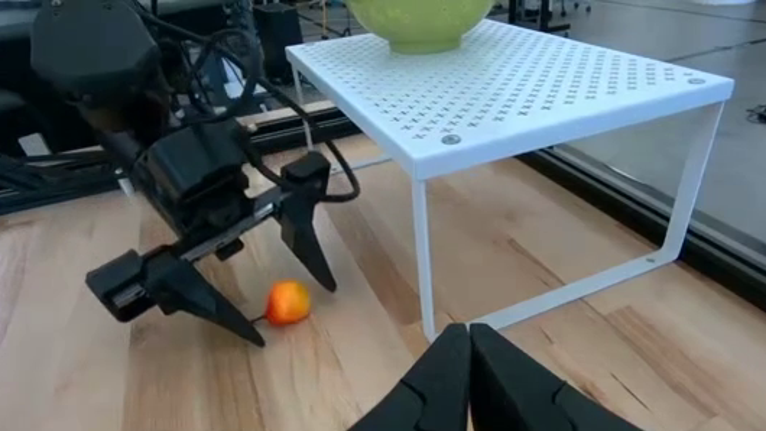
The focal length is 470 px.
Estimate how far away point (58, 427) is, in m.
0.278
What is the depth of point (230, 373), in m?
0.304
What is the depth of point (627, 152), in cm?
255.9
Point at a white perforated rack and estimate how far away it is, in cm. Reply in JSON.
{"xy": [528, 91], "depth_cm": 29.8}
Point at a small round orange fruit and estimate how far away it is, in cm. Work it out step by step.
Pixel: (289, 297)
Edge pixels: (288, 281), (288, 324)
Size in pixels = 324 - 281 = 43 px
Real size ≈ 3.1 cm
Depth = focal length * real size / size in pixels = 470 * 3.1 / 43 = 33.9 cm
